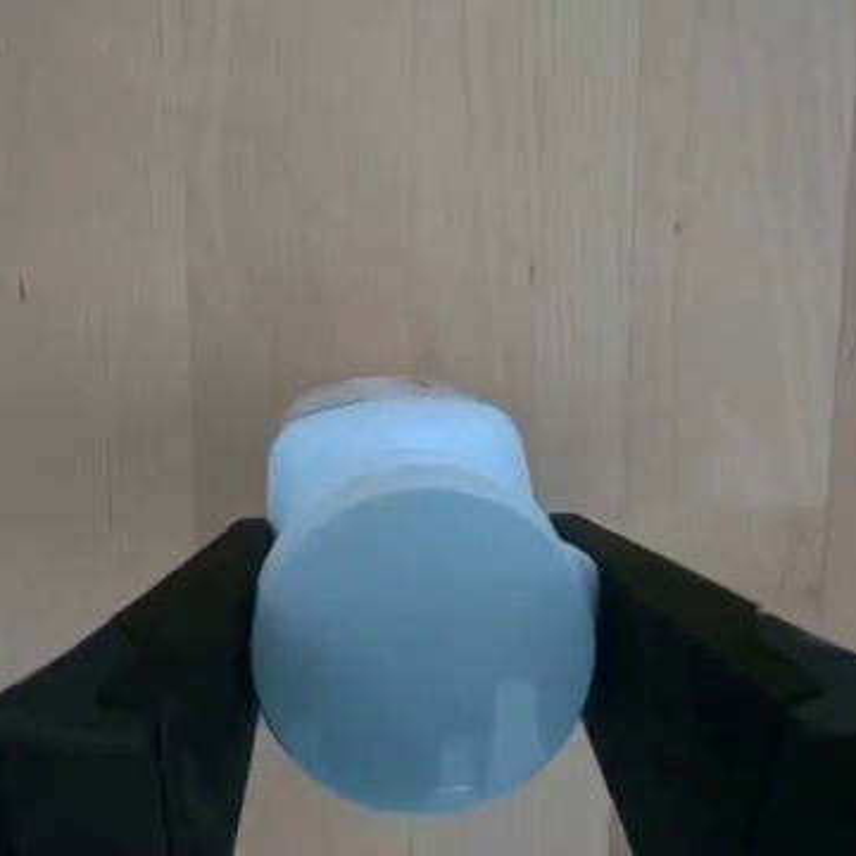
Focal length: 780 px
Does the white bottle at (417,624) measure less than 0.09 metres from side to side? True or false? True.
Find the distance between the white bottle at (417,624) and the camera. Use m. Roughly 0.085 metres from the viewpoint.
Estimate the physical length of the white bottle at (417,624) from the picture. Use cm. Maybe 5.4 centimetres.
